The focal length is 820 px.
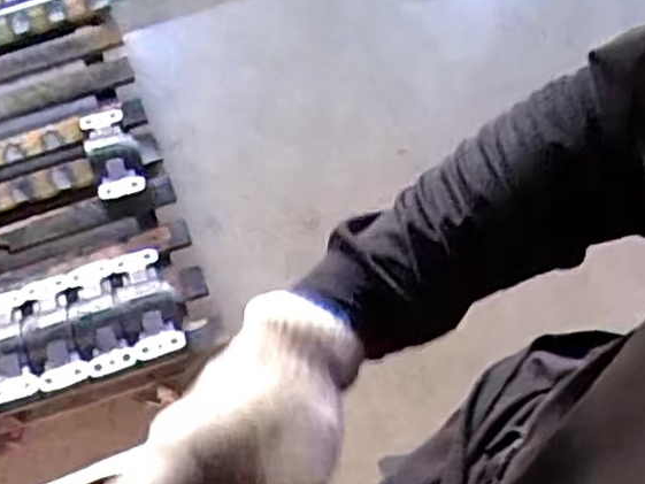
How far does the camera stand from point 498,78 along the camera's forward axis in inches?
60.73

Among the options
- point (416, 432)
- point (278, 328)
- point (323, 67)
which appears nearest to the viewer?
point (278, 328)

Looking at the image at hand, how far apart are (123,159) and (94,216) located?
120 mm

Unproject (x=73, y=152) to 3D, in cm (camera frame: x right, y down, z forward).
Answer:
(-42.2, -15.2, 134.2)

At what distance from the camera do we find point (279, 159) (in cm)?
149.2

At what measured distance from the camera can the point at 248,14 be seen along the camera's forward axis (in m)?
1.516

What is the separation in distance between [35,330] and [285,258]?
44.2cm

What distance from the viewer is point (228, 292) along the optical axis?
134.6 cm

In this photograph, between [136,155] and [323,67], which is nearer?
[136,155]

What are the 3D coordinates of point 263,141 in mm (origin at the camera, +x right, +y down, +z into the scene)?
(-111, -180, 1494)

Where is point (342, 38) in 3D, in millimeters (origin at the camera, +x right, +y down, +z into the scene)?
(29, -373, 1549)

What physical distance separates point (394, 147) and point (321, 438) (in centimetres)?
112.1

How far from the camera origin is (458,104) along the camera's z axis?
1.523 meters

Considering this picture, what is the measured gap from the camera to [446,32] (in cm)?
159.3

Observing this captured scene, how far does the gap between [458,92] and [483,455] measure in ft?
3.512

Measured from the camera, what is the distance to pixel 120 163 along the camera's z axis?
1.323 meters

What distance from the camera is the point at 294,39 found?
154.6 centimetres

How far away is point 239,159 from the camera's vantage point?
1.476 meters

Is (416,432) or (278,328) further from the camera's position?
(416,432)

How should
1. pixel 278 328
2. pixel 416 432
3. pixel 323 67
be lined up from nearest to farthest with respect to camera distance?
pixel 278 328
pixel 416 432
pixel 323 67

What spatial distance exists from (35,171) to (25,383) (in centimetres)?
38.1

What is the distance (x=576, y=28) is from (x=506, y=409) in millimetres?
1140
